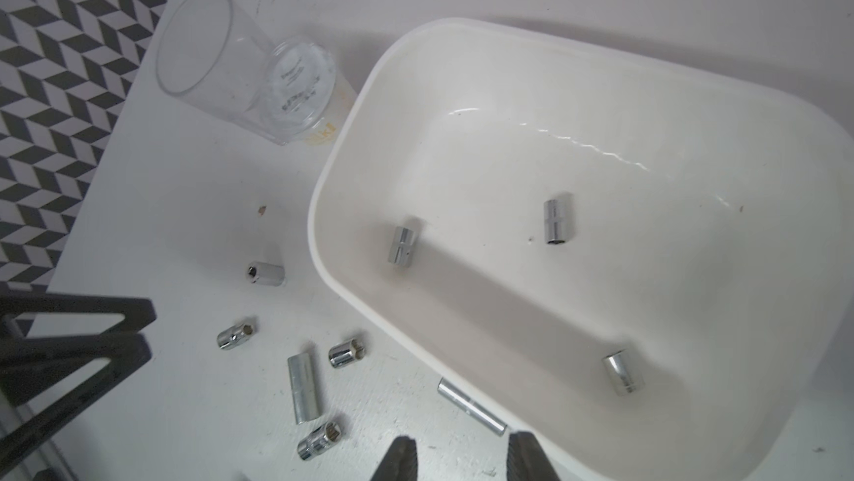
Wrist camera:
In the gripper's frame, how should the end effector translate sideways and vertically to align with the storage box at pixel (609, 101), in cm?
Right 8.7 cm, then up 7.7 cm
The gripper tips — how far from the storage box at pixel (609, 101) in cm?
About 17.2 cm
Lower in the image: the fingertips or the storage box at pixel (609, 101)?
The fingertips
